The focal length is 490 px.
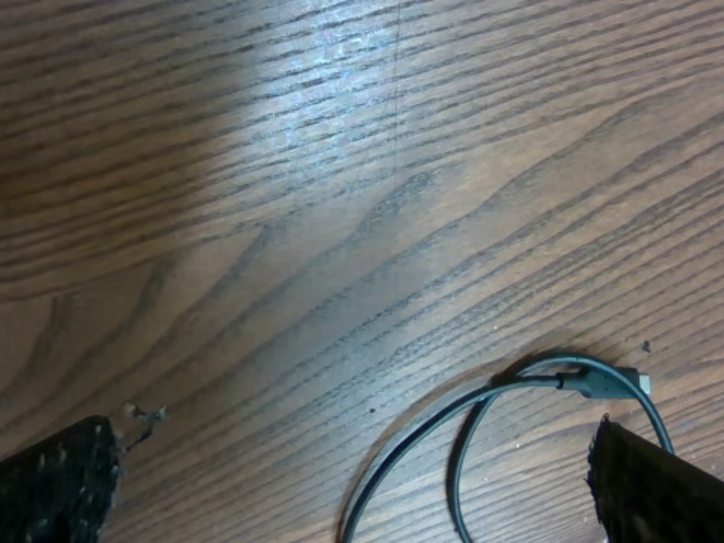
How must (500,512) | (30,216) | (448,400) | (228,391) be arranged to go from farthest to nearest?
(500,512)
(448,400)
(228,391)
(30,216)

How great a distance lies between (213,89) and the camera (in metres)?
0.14

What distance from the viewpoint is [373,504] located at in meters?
0.20

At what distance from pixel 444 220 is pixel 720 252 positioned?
0.12 meters

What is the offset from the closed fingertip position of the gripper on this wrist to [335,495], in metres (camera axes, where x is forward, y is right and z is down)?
(0.095, -0.009, 0.054)

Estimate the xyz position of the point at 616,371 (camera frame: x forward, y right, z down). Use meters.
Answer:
(0.198, 0.103, 0.041)

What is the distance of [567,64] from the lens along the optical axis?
15.8cm

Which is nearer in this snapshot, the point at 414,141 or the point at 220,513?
the point at 414,141

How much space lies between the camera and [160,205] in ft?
0.47

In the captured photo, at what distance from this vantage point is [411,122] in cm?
15.2

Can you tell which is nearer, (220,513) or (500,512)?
(220,513)

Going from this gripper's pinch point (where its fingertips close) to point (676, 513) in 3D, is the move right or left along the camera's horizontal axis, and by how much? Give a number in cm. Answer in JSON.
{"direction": "right", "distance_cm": 4.7}

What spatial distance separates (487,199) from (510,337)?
2.17 inches

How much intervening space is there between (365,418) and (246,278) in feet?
0.23

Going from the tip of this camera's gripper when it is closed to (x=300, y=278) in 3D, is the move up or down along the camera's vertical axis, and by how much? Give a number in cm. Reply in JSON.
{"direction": "up", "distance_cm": 3.2}

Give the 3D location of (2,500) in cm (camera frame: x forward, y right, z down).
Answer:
(6.5, -4.8, 3.1)

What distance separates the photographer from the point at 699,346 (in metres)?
0.21

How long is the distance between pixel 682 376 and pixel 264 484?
0.18 meters

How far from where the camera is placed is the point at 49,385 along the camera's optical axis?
0.15 meters

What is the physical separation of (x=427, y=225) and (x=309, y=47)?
0.07m

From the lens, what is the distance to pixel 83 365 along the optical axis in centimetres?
15.1

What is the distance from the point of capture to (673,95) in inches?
6.71

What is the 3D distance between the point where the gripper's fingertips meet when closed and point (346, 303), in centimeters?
7.4

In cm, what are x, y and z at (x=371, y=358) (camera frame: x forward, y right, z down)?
(17.5, 0.3, 3.1)

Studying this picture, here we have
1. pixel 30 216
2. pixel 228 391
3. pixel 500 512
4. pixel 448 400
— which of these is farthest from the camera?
pixel 500 512

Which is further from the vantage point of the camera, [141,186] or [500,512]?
[500,512]

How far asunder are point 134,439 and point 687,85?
226 mm
